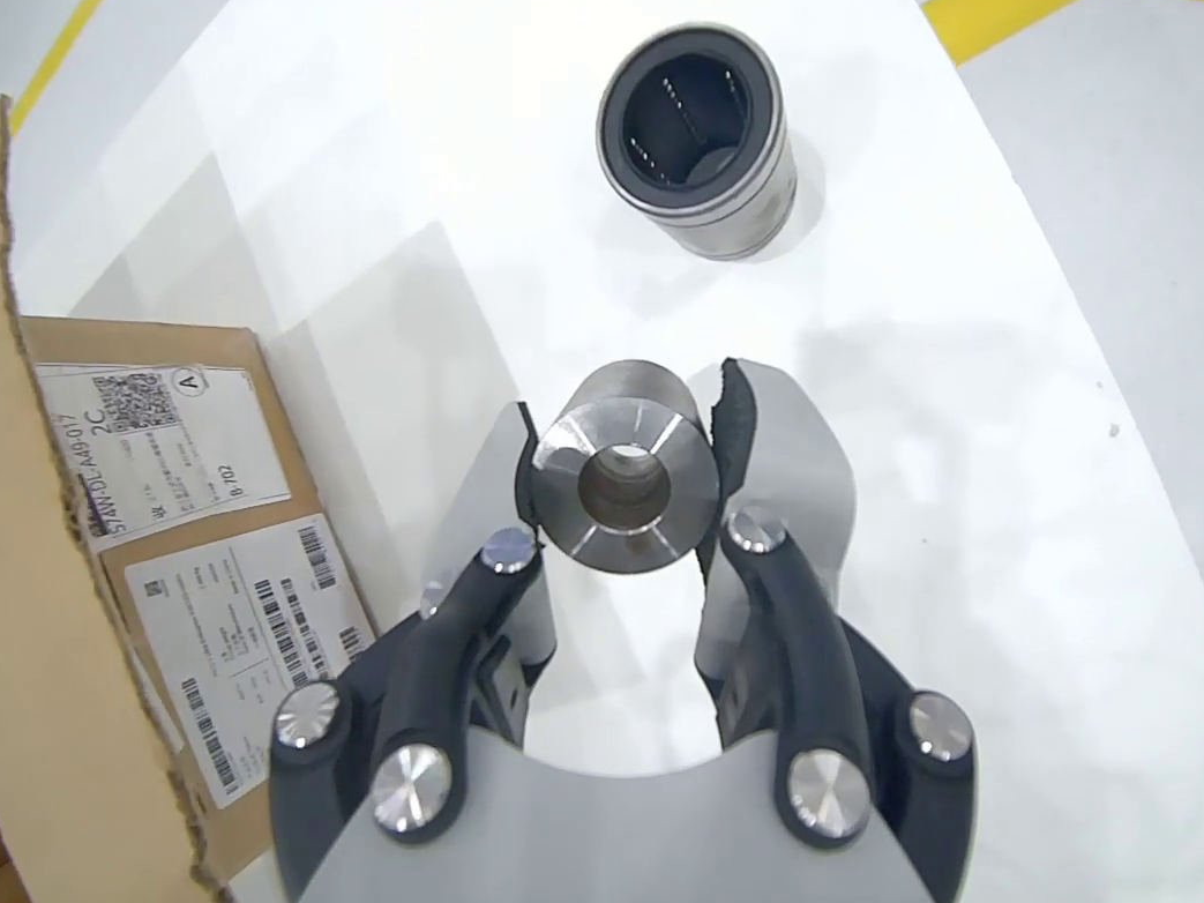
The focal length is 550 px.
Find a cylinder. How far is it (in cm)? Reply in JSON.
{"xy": [693, 133], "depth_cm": 18.8}
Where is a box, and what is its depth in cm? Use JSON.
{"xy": [92, 806], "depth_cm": 10.1}
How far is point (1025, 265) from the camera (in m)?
0.175
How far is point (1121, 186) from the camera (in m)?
0.633
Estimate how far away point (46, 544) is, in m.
0.104
